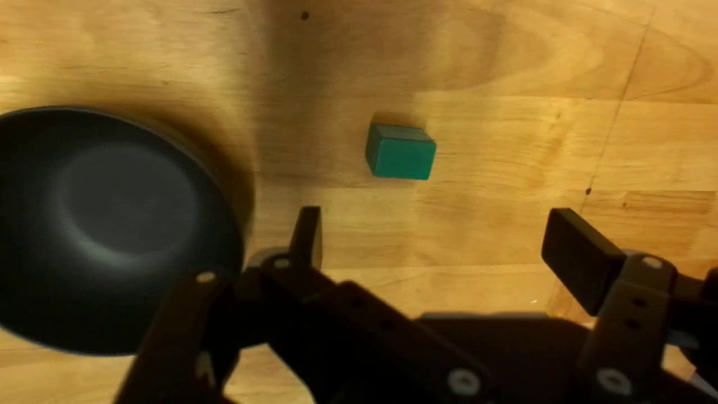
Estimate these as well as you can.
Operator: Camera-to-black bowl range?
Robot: I'd estimate 297 mm.
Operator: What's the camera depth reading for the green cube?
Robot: Looks like 282 mm.
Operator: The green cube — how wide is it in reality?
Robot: 50 mm
